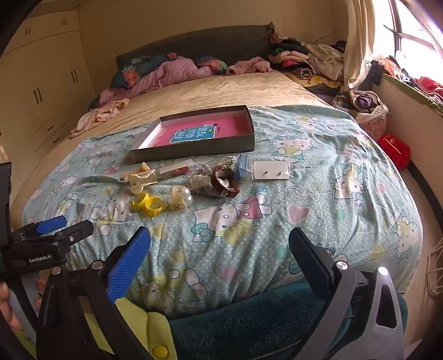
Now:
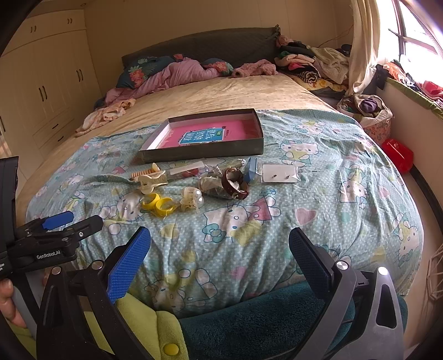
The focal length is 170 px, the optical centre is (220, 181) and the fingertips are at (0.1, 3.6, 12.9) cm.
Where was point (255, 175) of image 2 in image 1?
[245, 172]
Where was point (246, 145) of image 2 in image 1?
[237, 142]
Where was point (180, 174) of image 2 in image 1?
[169, 173]
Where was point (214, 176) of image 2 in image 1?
[204, 174]
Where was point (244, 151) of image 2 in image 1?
[235, 148]
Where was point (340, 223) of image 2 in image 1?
[335, 220]
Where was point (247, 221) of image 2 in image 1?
[236, 220]
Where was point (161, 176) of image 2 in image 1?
[150, 175]
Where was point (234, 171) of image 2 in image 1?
[224, 169]
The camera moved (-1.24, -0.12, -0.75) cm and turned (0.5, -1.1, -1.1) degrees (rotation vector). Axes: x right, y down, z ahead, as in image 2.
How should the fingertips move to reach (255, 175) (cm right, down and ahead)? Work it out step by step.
Match in image 1: (245, 172)
Lens distortion: small
Corrected for the turn = (245, 172) rotated by (-0.5, 1.1, 1.1) degrees = (248, 174)
Disparity in x = 248 - 255 = -7 px, too small to triangulate
Depth by eye ≈ 29.5 cm
Right of the camera ≈ 6.2 cm
Down from the camera ≈ -1.2 cm
Offset = (right, down, depth) - fingertips = (6.2, -1.2, 29.5) - (0.1, 3.6, 12.9) = (6.1, -4.8, 16.6) cm
Between the fingers? no
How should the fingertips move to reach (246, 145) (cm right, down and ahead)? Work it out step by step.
Match in image 1: (237, 142)
Lens distortion: small
Corrected for the turn = (237, 142) rotated by (-0.5, 1.1, 1.1) degrees = (241, 144)
Disparity in x = 241 - 246 = -5 px, too small to triangulate
Depth by eye ≈ 35.7 cm
Right of the camera ≈ 5.8 cm
Down from the camera ≈ -7.8 cm
Offset = (right, down, depth) - fingertips = (5.8, -7.8, 35.7) - (0.1, 3.6, 12.9) = (5.7, -11.4, 22.8) cm
Between the fingers? no
